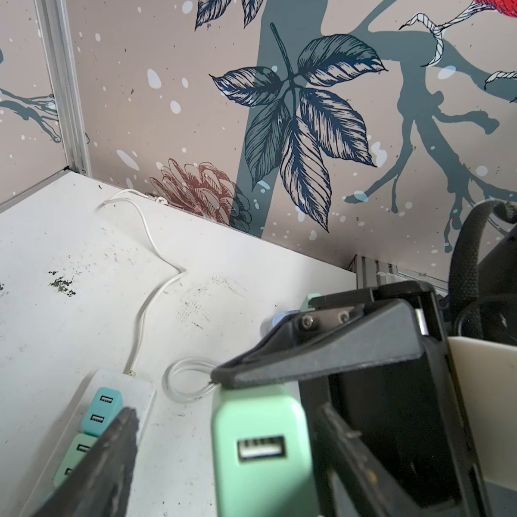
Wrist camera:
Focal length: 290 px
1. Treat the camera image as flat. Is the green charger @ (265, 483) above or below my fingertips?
The green charger @ (265, 483) appears below the fingertips in the camera image.
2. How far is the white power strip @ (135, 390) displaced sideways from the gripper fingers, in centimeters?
Close to 10.3 cm to the left.
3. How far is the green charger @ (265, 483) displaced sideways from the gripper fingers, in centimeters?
Close to 1.1 cm to the right.
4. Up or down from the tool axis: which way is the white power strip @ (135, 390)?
Move the gripper down.
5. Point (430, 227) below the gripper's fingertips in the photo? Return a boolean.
False.
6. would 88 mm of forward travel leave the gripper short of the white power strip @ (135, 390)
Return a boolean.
true
